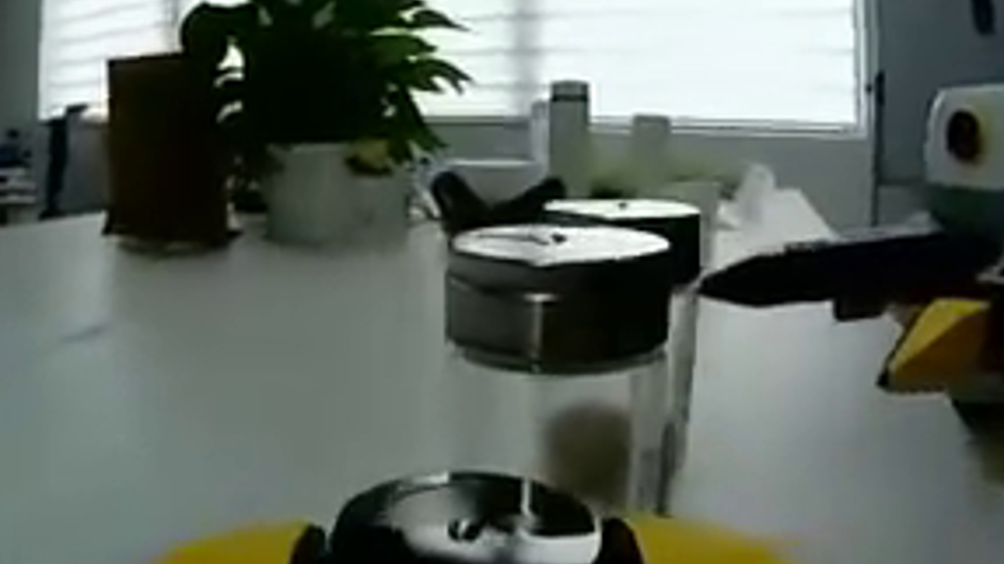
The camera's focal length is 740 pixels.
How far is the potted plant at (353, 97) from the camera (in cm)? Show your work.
Real size ~ 30.3 cm
Endpoints: (229, 147), (447, 61)
Size in the image = sqrt((447 - 229)**2 + (147 - 61)**2) = 234 px
Depth = focal length * real size / size in the image = 740 * 30.3 / 234 = 95.8 cm
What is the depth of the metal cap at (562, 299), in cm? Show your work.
Real size ~ 5.2 cm
Endpoints: (446, 299), (669, 299)
Size in the image = 669 - 446 = 223 px
Depth = focal length * real size / size in the image = 740 * 5.2 / 223 = 17.3 cm
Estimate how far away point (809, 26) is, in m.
2.11
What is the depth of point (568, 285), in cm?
15.8
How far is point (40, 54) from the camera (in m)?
3.61
